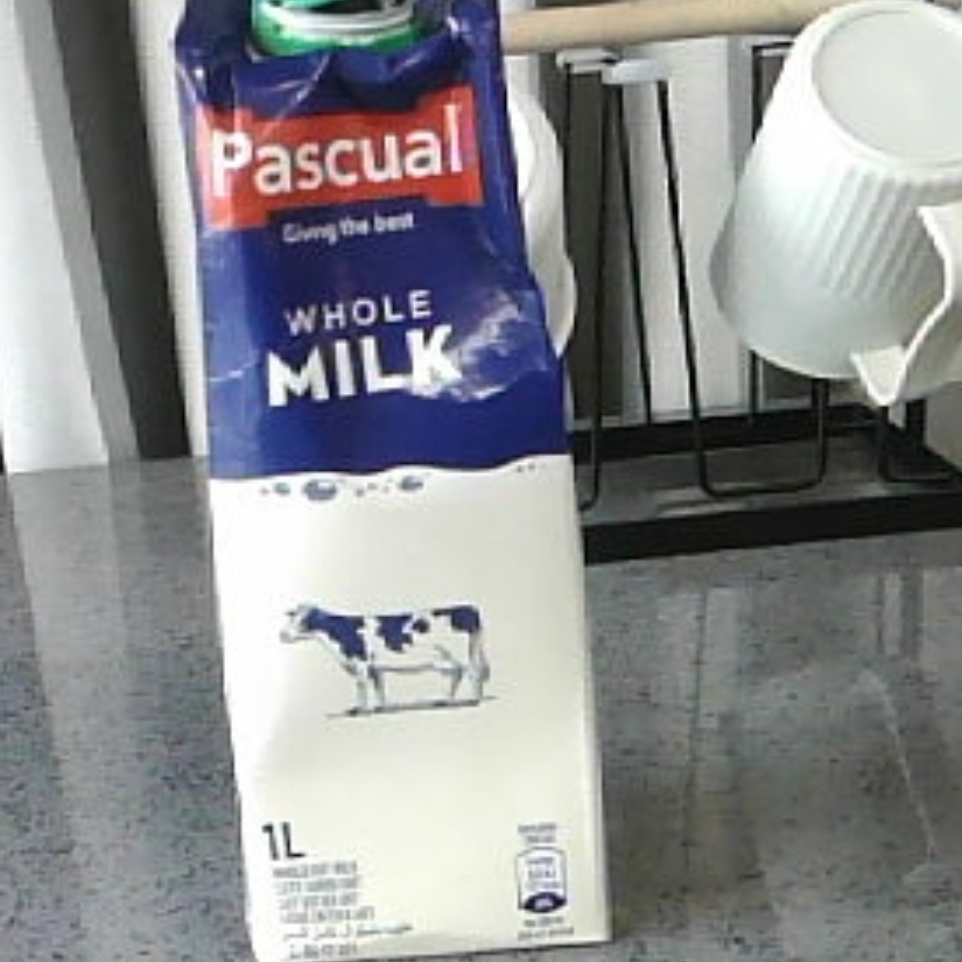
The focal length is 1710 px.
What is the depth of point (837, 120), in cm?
50.8
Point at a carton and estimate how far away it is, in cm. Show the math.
Position in the image: (397, 460)
Edges: (209, 455), (568, 427)
Span in the image = √((568 - 209)² + (455 - 427)²) = 360 px
True span ≈ 6.5 cm
Depth = focal length · true span / span in the image = 1710 · 6.5 / 360 = 30.9 cm
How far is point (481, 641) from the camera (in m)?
0.324
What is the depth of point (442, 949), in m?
0.352
